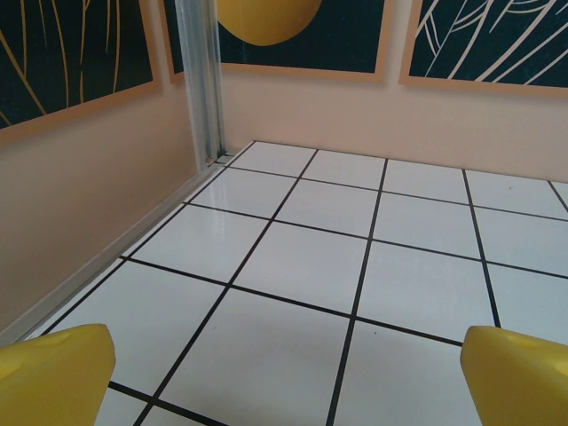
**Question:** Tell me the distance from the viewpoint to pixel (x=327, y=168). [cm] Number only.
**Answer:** 46.8

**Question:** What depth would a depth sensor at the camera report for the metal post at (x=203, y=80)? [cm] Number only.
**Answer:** 49.9

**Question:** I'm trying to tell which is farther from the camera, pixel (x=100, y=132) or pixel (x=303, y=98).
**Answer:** pixel (x=303, y=98)

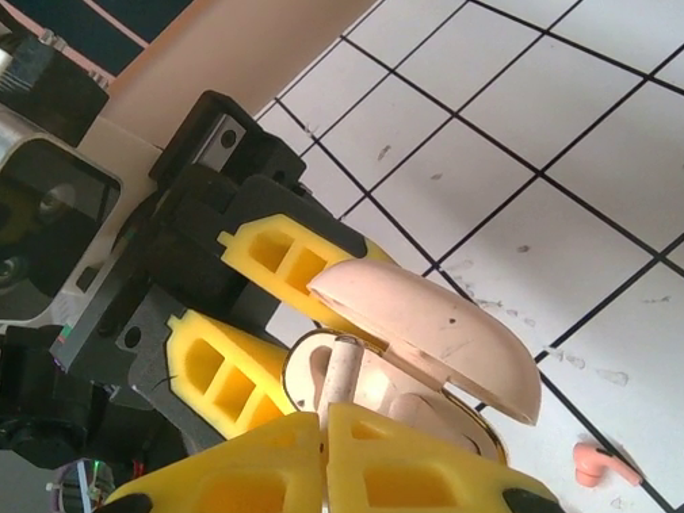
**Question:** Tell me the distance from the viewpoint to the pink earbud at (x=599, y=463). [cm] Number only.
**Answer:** 28.9

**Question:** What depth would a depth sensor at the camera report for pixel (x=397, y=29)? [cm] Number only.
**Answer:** 54.7

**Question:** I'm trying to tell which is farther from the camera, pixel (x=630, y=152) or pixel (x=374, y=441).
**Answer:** pixel (x=630, y=152)

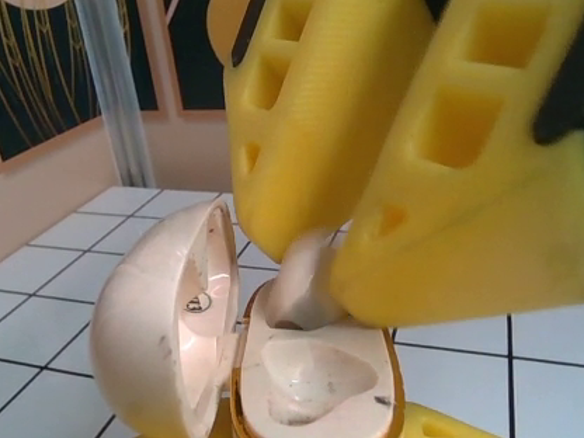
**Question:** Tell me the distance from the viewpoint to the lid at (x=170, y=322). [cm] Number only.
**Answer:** 6.1

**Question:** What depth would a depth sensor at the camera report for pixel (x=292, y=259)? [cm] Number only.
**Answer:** 9.1

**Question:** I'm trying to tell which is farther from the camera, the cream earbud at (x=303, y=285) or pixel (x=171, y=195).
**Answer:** pixel (x=171, y=195)

